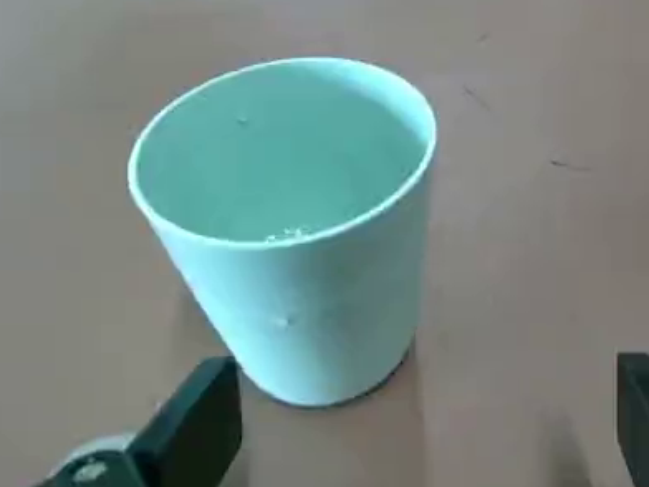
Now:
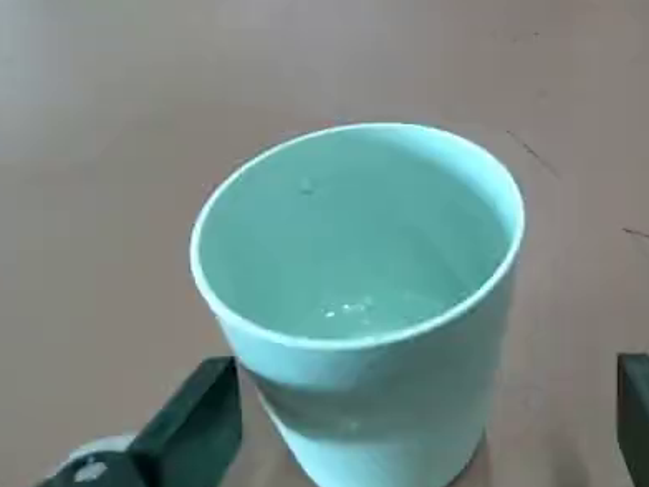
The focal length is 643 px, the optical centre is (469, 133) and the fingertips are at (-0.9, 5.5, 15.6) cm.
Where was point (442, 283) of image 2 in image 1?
[368, 198]
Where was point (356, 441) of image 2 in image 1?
[285, 338]
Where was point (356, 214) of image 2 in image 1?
[290, 142]
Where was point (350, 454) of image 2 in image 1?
[280, 351]
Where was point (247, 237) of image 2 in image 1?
[184, 163]
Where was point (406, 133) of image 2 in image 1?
[334, 65]
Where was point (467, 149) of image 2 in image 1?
[390, 81]
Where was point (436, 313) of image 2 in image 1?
[354, 216]
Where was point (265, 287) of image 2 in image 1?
[203, 209]
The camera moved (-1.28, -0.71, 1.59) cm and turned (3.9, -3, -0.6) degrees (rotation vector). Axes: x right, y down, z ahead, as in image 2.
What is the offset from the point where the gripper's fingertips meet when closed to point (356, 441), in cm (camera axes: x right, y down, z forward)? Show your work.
Same point in image 1: (285, 338)
Lens distortion: small
Corrected for the turn = (285, 338) rotated by (-3.9, 3, 0.6) degrees = (315, 382)
Shift in y = 382 - 441 = -59 px
Pixels from centre = 382 - 133 = 249 px
Depth = (focal length · move down - pixels from centre · move ahead) / shift = (643 · (-0.71) - 249 · 1.59) / (-59) = (-456.53 - 395.91) / (-59) = -852.44 / (-59) = 14.4 cm
Right of the camera = (x - centre x) · depth / focal length = (356 - 469) · 14.4 / 643 = -2.5 cm
Down from the camera = (y - centre y) · depth / focal length = (441 - 133) · 14.4 / 643 = 6.9 cm
Offset = (right, down, depth) - fingertips = (-2.5, 6.9, 14.4) - (-0.9, 5.5, 15.6) = (-1.6, 1.4, -1.2) cm
If I closed now, would that point be between the fingertips? maybe
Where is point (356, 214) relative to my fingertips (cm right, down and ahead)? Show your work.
Same point in image 1: (290, 142)
Lens distortion: small
Corrected for the turn = (290, 142) rotated by (-3.9, 3, 0.6) degrees = (325, 184)
Shift in x = 325 - 356 = -31 px
Pixels from centre = 325 - 469 = -144 px
Depth = (focal length · move right - pixels from centre · move ahead) / shift = (643 · (-1.28) - (-144) · 1.59) / (-31) = (-823.04 - (-228.96)) / (-31) = -594.08 / (-31) = 19.2 cm
Right of the camera = (x - centre x) · depth / focal length = (356 - 469) · 19.2 / 643 = -3.4 cm
Down from the camera = (y - centre y) · depth / focal length = (214 - 133) · 19.2 / 643 = 2.4 cm
Offset = (right, down, depth) - fingertips = (-3.4, 2.4, 19.2) - (-0.9, 5.5, 15.6) = (-2.5, -3.1, 3.6) cm
If I closed now, would that point be between the fingertips? no
